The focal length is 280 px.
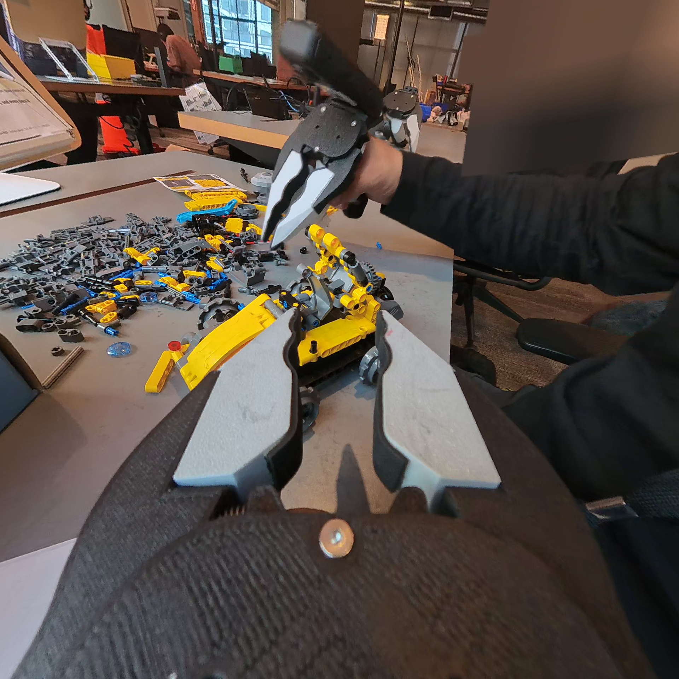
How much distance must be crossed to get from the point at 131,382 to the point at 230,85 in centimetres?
359.3

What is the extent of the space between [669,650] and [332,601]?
0.214m

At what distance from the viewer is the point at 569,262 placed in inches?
14.22

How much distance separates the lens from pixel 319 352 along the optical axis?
187mm

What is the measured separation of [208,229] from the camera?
0.392 metres

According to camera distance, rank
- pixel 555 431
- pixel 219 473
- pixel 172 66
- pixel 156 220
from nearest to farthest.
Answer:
pixel 219 473 → pixel 555 431 → pixel 156 220 → pixel 172 66

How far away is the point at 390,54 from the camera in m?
4.877

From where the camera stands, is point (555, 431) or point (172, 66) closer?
point (555, 431)

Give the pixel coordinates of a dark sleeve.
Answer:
(514, 227)

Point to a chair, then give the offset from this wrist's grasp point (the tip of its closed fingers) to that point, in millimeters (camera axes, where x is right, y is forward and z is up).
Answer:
(558, 338), offset (303, 242, -13)

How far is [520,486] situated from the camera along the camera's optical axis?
61 millimetres

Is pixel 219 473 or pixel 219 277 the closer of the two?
pixel 219 473

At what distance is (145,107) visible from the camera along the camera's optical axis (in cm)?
174.1

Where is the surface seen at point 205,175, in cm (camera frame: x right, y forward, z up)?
(-29.8, 63.2, 36.4)

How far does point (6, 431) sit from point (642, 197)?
56.8cm

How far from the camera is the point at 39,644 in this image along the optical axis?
0.137ft

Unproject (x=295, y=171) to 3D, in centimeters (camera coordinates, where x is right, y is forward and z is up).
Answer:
(-4.9, 31.2, 18.4)

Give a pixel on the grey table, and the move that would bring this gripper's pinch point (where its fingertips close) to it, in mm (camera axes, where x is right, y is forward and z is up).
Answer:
(110, 422), offset (-148, 32, -69)

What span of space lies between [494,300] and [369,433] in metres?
1.507

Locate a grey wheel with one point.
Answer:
(369, 364)

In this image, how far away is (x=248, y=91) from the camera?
0.923 m

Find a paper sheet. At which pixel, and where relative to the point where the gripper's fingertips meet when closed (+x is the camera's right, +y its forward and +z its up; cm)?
(191, 181), offset (-30.1, 42.6, 30.5)
